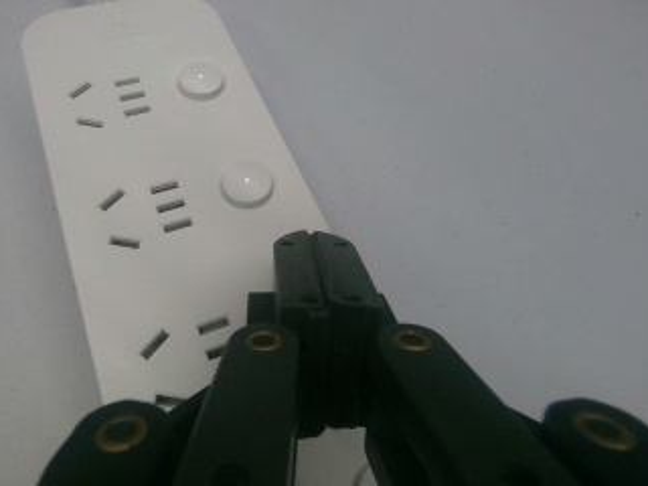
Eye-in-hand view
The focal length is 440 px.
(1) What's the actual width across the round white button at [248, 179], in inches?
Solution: about 0.6in
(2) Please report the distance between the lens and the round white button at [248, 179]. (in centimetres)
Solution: about 12.3cm
